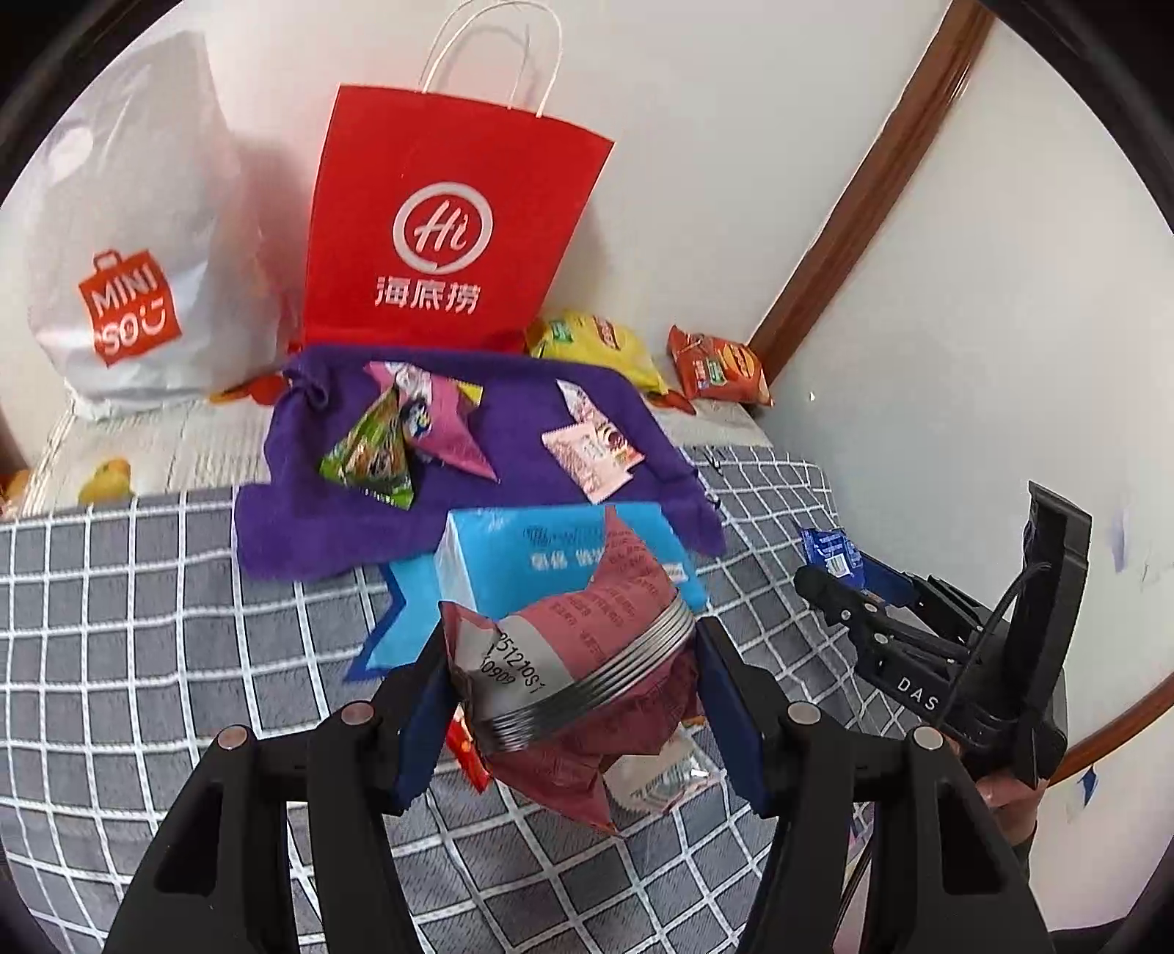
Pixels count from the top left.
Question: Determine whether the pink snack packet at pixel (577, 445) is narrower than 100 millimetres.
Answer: yes

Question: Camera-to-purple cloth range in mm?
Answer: 226 millimetres

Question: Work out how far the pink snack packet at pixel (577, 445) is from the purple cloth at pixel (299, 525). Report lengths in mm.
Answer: 241 millimetres

